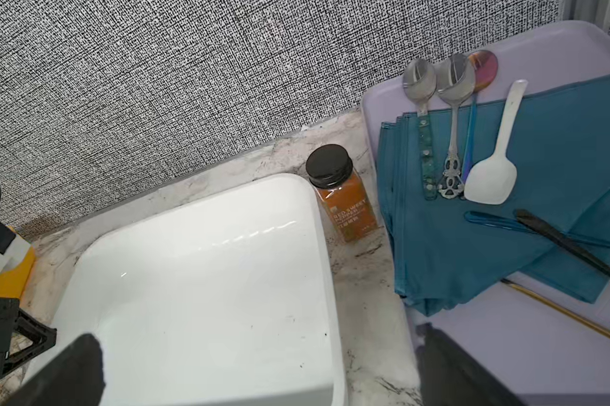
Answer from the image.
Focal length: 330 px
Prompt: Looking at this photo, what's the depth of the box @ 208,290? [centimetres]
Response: 37.6 cm.

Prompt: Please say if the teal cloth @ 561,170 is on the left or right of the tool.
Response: Right.

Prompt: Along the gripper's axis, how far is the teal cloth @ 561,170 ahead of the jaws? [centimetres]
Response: 21.1 cm.

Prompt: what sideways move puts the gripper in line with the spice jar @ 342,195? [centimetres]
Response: Right 7.9 cm.

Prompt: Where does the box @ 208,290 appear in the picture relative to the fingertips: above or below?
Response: Above.

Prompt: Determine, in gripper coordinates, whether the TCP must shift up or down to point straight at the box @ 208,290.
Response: Down.

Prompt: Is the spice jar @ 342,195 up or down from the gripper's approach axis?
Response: Down.

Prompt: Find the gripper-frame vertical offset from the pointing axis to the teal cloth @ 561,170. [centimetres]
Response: Down 4.8 cm.

